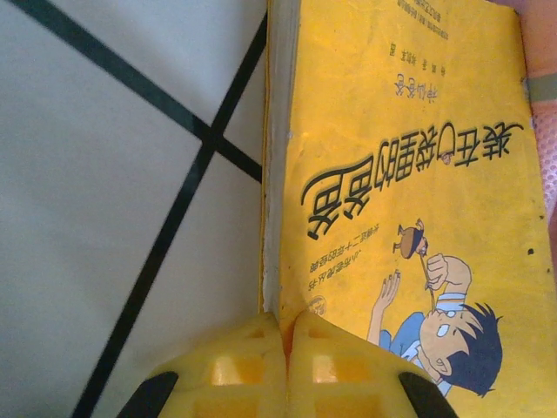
Q: What's the z-distance of pixel <413, 239> from the camera? Tell me briefly.
A: Somewhere near 12.6 centimetres.
Q: the depth at pixel <205, 361>? Tell me briefly.
A: Looks like 6.9 centimetres.
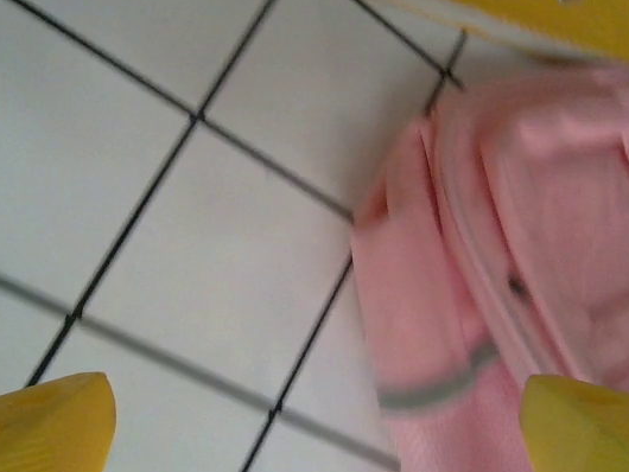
Q: What's the z-distance of pixel <343, 227> from the camera? Tell me briefly.
A: Somewhere near 23.6 centimetres.
Q: the depth at pixel <458, 352>? Tell me briefly.
A: Looks like 20.7 centimetres.
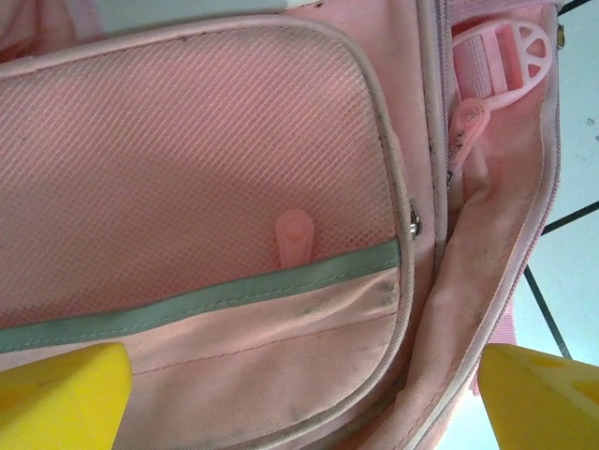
Q: What's the z-distance of pixel <167, 355> from the camera? Tell me briefly.
A: Somewhere near 12.8 centimetres.
Q: the depth at pixel <408, 365>? Tell me briefly.
A: Looks like 14.4 centimetres.
